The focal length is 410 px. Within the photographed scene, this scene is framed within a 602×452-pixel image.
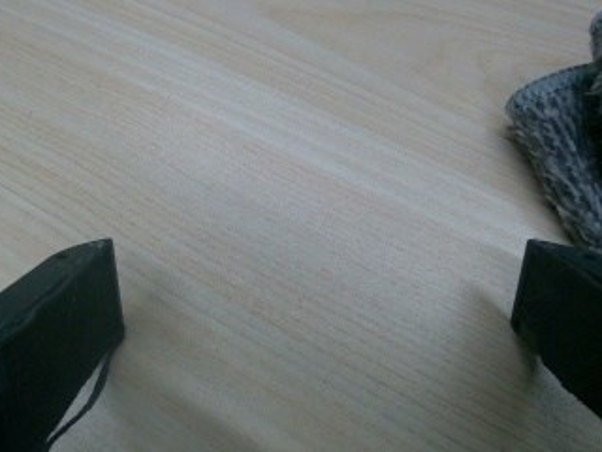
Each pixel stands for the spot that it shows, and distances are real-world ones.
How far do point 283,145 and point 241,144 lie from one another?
1.2 cm

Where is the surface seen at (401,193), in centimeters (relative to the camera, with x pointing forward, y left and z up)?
(11.5, -2.8, 0.9)

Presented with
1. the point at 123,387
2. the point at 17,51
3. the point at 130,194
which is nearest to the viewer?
the point at 123,387

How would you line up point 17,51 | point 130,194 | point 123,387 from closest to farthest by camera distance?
1. point 123,387
2. point 130,194
3. point 17,51

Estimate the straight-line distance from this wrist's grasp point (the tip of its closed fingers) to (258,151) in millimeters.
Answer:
33

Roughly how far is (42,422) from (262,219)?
0.217 ft

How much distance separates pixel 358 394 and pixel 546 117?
0.085 metres

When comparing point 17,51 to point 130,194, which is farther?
point 17,51

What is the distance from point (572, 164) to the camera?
0.106 meters

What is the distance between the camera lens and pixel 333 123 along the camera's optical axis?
12.6 cm

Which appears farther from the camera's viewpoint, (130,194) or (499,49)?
(499,49)

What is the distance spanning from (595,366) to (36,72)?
16.7 centimetres

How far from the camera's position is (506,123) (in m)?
0.128

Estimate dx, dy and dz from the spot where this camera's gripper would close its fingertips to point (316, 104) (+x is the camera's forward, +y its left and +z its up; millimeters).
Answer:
(16, -2, 45)

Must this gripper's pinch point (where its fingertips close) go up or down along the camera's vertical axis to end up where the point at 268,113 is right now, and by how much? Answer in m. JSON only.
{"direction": "up", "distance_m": 0.041}

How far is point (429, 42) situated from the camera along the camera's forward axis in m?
0.144

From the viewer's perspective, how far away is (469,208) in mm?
114

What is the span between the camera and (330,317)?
9.9 cm

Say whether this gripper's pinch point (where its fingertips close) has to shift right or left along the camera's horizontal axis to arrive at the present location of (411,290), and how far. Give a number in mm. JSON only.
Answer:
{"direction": "right", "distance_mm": 24}

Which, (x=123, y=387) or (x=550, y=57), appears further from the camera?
(x=550, y=57)

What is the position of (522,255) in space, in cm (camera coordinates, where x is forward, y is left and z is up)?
(10.9, -5.7, -0.8)

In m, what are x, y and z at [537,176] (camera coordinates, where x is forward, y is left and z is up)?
(0.119, -0.067, 0.014)

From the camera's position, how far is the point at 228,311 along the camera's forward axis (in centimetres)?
9.8

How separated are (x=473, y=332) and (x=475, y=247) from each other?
0.88 inches

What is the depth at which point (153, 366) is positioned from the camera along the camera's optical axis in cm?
9.2

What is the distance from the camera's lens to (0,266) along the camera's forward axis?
101 millimetres

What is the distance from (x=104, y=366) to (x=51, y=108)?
8.4 centimetres
